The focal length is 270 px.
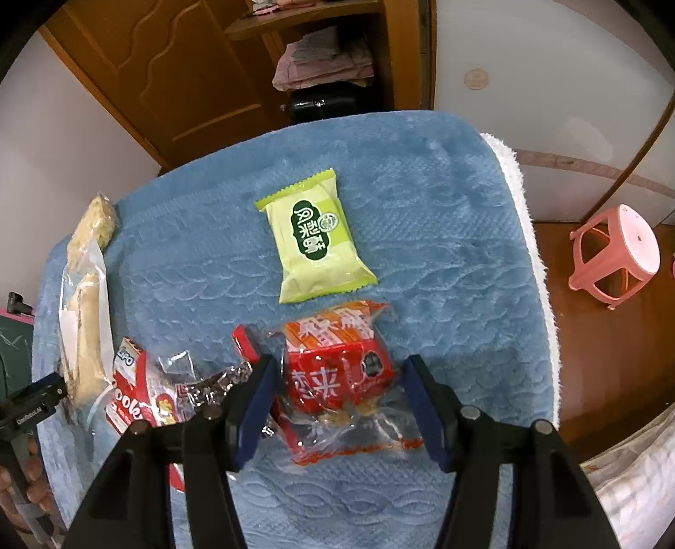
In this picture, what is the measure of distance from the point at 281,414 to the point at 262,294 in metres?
0.067

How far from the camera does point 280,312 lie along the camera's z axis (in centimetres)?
13.8

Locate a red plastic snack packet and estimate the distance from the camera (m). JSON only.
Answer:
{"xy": [340, 373], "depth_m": 0.097}

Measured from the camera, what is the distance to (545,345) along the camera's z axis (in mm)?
106

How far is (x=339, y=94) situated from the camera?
0.613 metres

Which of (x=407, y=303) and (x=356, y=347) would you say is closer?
(x=356, y=347)

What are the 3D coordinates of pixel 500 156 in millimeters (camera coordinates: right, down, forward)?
(117, -88, 154)

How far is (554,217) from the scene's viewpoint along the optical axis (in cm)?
74.6

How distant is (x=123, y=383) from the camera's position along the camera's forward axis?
12.6 centimetres

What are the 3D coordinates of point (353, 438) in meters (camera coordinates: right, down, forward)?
(0.007, 0.069, 0.097)

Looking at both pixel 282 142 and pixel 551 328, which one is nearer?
pixel 551 328

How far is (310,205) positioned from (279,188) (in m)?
0.041

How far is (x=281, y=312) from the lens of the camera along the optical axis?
13.8 cm

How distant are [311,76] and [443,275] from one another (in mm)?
691

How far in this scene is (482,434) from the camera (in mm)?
58

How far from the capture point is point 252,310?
0.142m

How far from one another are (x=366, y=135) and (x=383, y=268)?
0.102m

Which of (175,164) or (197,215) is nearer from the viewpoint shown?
(197,215)
